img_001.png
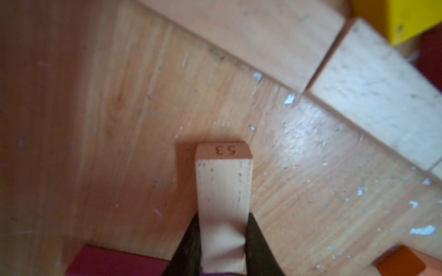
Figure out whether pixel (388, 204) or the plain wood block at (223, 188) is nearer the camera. plain wood block at (223, 188)
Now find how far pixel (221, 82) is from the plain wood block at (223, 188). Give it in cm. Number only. 4.4
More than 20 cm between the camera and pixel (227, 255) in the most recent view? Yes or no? no
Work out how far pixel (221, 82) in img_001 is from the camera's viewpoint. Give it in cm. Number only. 6.7
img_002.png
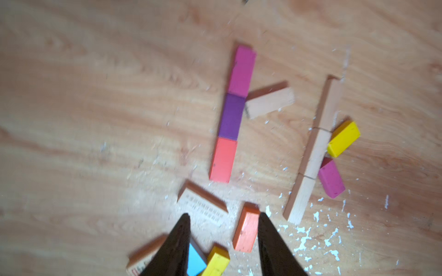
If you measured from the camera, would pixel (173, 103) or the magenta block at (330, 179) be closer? pixel (173, 103)
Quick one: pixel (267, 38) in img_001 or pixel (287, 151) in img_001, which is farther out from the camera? pixel (287, 151) in img_001
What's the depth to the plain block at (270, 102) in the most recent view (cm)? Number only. 22.7
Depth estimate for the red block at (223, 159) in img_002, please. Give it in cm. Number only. 22.3
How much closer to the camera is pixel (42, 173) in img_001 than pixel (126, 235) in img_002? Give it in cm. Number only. 14.5
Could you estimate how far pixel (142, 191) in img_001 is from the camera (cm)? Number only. 8.5
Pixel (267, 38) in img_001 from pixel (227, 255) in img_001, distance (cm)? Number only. 10.1
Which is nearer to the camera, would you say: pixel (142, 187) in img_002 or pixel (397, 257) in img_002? pixel (142, 187) in img_002
